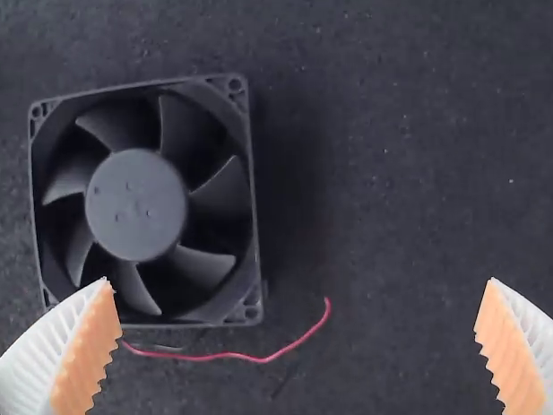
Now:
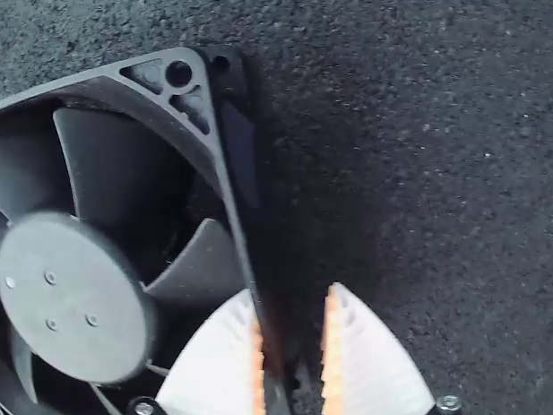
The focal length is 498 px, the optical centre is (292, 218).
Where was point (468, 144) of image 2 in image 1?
[374, 146]
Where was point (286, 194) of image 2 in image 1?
[275, 177]
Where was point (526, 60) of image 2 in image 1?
[405, 97]
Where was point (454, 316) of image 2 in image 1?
[377, 250]
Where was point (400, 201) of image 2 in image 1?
[338, 178]
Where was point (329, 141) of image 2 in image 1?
[298, 147]
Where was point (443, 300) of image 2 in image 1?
[368, 239]
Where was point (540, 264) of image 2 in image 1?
[428, 215]
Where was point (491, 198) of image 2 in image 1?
[390, 175]
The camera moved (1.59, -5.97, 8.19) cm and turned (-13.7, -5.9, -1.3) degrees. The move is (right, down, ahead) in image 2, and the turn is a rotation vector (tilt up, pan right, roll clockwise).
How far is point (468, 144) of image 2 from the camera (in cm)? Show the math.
Match in image 1: (374, 146)
Lens distortion: too large to triangulate
Estimated depth ≈ 10.4 cm
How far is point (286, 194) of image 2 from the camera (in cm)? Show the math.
Match in image 1: (275, 177)
Lens distortion: small
Without the rotation = (275, 177) rotated by (13.7, 5.9, 1.3) degrees = (329, 52)
Shift in y = 52 − 194 = -142 px
Pixels from centre = 52 − 218 = -166 px
Depth = (focal length × move down − pixels from centre × move ahead) / shift = (498 × (-5.97) − (-166) × 8.19) / (-142) = (-2973.06 − (-1359.54)) / (-142) = -1613.52 / (-142) = 11.4 cm
